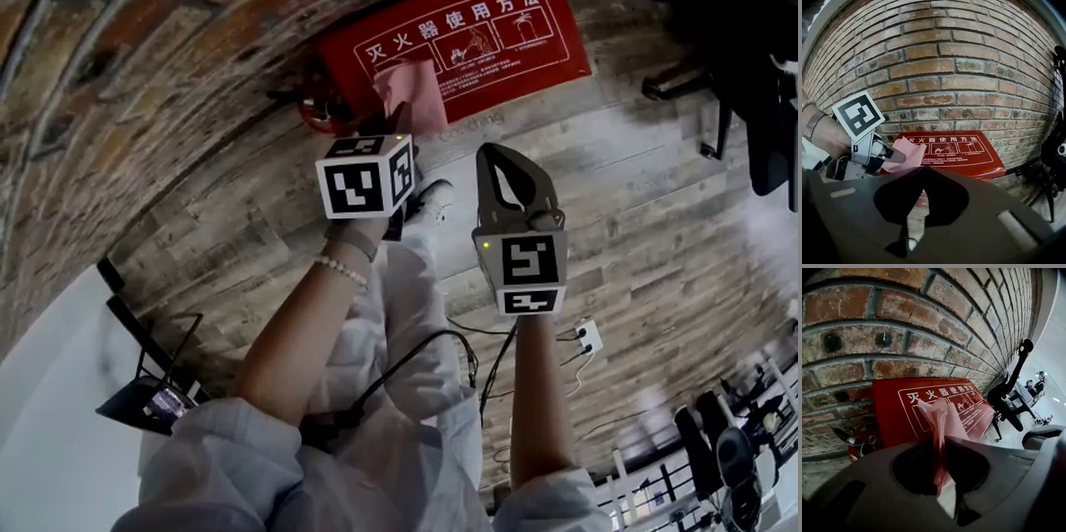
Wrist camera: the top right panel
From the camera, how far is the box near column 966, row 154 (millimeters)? 225 mm.
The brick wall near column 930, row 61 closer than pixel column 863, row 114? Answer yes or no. No.
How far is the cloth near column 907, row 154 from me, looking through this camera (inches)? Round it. 8 in.
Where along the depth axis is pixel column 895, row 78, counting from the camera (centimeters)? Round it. 24 cm.
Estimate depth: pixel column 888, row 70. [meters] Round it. 0.22 m.
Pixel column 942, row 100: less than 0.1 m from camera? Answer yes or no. No.
